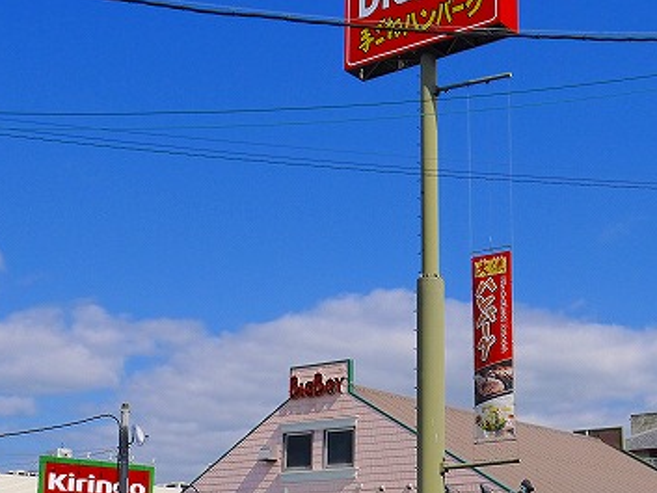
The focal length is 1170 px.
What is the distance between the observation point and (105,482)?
1659 inches

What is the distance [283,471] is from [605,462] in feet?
41.2

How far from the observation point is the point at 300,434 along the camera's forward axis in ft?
108

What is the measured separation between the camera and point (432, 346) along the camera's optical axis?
2525 cm

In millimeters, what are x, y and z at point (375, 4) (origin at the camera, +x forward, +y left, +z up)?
(28847, -1145, 5885)

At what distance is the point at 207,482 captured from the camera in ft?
113

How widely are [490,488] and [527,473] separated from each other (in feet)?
9.29

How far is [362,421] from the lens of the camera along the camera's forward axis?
31.6 meters

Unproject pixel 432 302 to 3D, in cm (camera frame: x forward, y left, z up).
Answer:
(2546, -227, -122)

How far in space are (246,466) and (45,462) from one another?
9.57 m

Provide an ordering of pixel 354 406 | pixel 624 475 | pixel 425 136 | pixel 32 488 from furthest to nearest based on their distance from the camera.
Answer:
1. pixel 32 488
2. pixel 624 475
3. pixel 354 406
4. pixel 425 136

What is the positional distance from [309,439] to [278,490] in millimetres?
1685

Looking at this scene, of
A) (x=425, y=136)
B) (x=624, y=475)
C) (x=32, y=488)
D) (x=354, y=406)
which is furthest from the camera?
(x=32, y=488)

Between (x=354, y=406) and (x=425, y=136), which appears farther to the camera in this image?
(x=354, y=406)

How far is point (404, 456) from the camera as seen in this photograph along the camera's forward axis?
99.8 ft

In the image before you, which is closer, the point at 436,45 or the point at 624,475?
the point at 436,45

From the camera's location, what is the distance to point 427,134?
2637cm

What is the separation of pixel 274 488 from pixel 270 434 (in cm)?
158

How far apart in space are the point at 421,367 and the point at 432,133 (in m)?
5.31

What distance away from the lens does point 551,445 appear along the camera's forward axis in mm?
37270

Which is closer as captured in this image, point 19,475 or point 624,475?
point 624,475

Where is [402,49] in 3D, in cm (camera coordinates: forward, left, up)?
(2803, -178, 468)

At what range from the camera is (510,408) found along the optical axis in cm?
2415
